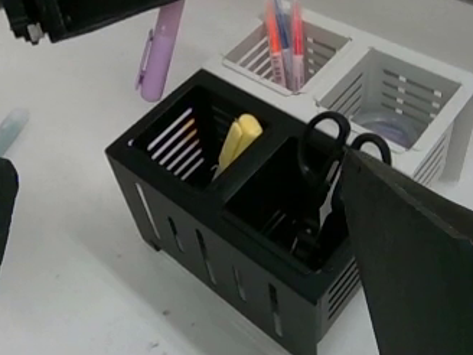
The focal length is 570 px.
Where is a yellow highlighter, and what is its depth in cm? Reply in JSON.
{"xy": [247, 129], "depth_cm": 41.0}
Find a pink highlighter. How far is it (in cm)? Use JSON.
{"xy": [160, 42], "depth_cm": 35.1}
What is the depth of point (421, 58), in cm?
43.1
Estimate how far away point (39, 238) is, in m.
0.529
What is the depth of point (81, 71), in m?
0.690
